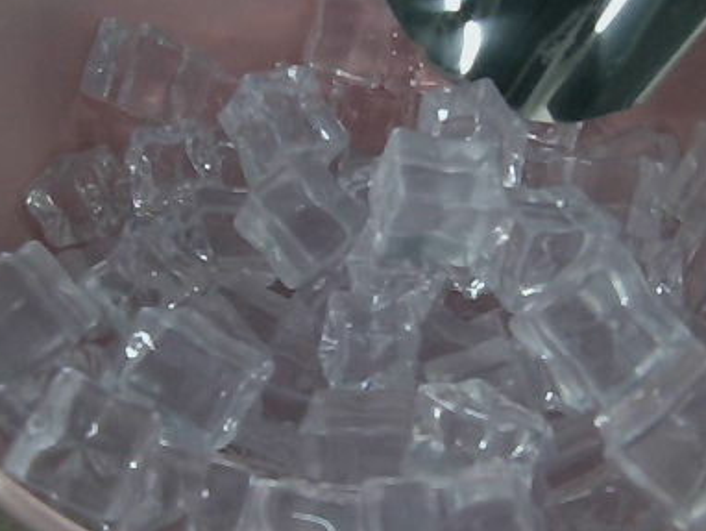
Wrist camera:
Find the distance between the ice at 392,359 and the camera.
17.3 centimeters

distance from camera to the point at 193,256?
19.9 centimeters

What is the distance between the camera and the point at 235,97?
22.5 centimeters

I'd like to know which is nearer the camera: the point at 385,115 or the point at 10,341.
the point at 10,341

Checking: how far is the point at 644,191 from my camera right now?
20.6 centimeters

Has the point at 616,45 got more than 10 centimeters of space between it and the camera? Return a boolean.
true

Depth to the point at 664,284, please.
19.9 centimeters

